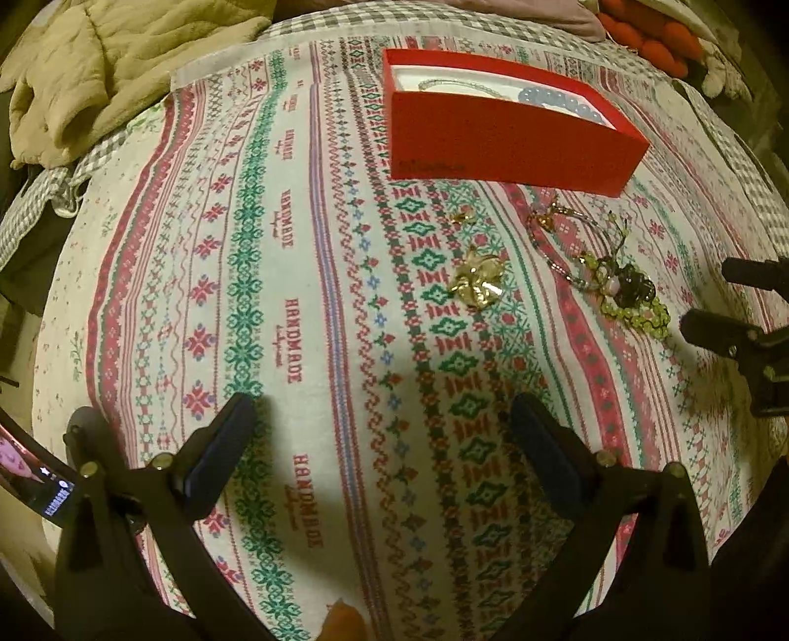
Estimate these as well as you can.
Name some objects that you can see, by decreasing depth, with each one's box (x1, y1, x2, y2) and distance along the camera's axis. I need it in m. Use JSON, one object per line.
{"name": "silver beaded bracelet", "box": [527, 202, 626, 291], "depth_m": 0.157}
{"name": "red box", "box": [384, 49, 649, 197], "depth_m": 0.141}
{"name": "gold brooch", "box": [448, 246, 504, 311], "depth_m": 0.139}

